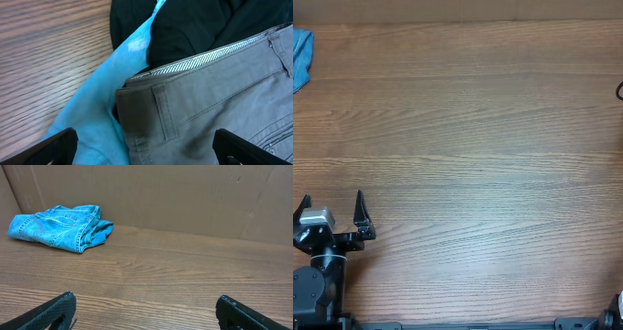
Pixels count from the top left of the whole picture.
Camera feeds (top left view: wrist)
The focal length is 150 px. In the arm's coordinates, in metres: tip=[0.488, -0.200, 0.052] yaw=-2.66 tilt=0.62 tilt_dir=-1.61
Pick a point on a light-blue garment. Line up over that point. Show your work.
Light-blue garment: pixel (99, 87)
Going straight down, the gripper lands at: (133, 127)
Error right in the image: about -0.028 m
Error up in the image: about 0.033 m
Image right, in the arm's axes = (cos(yaw), sin(yaw)) = (cos(-2.66), sin(-2.66)) = (-0.886, -0.463)
Image up, in the arm's axes = (-sin(yaw), cos(yaw)) = (0.463, -0.886)
Move = error right * image right + error up * image up = -0.028 * (-0.886, -0.463) + 0.033 * (0.463, -0.886) = (0.040, -0.016) m
Goal = tip + move = (0.488, -0.200) + (0.040, -0.016) = (0.528, -0.216) m
Length of the move = sqrt(0.040^2 + (-0.016)^2) = 0.043 m
Lined up before the move (within 0.02 m)? 0.043 >= 0.02, so no
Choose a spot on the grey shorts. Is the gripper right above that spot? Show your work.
Grey shorts: pixel (256, 116)
Going straight down, the gripper lands at: (133, 127)
Error right in the image: about 0.125 m
Error up in the image: about 0.006 m
Image right, in the arm's axes = (cos(yaw), sin(yaw)) = (cos(-2.66), sin(-2.66)) = (-0.886, -0.463)
Image up, in the arm's axes = (-sin(yaw), cos(yaw)) = (0.463, -0.886)
Move = error right * image right + error up * image up = 0.125 * (-0.886, -0.463) + 0.006 * (0.463, -0.886) = (-0.108, -0.063) m
Goal = tip + move = (0.488, -0.200) + (-0.108, -0.063) = (0.380, -0.263) m
Length of the move = sqrt((-0.108)^2 + (-0.063)^2) = 0.125 m
Lined up (within 0.02 m)? 0.125 >= 0.02, so no
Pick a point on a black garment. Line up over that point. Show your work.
Black garment: pixel (183, 23)
Going straight down, the gripper lands at: (133, 127)
Error right in the image: about 0.051 m
Error up in the image: about 0.099 m
Image right, in the arm's axes = (cos(yaw), sin(yaw)) = (cos(-2.66), sin(-2.66)) = (-0.886, -0.463)
Image up, in the arm's axes = (-sin(yaw), cos(yaw)) = (0.463, -0.886)
Move = error right * image right + error up * image up = 0.051 * (-0.886, -0.463) + 0.099 * (0.463, -0.886) = (0.001, -0.111) m
Goal = tip + move = (0.488, -0.200) + (0.001, -0.111) = (0.489, -0.311) m
Length of the move = sqrt(0.001^2 + (-0.111)^2) = 0.111 m
Lined up before the move (within 0.02 m)? 0.111 >= 0.02, so no
